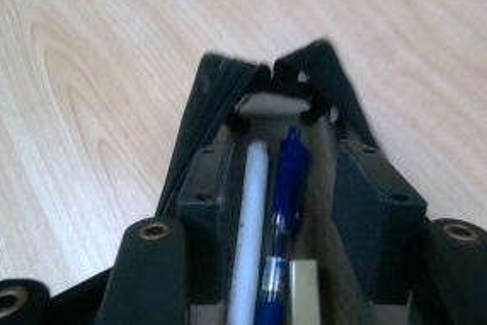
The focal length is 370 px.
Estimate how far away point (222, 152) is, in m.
0.10
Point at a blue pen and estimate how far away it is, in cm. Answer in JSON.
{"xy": [285, 208], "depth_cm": 18.6}
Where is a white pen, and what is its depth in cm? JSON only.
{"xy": [249, 225], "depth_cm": 18.0}
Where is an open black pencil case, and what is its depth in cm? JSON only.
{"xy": [263, 87], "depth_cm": 19.9}
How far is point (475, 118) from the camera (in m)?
0.21
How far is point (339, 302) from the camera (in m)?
0.18
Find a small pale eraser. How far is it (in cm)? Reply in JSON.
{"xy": [305, 298], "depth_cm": 16.8}
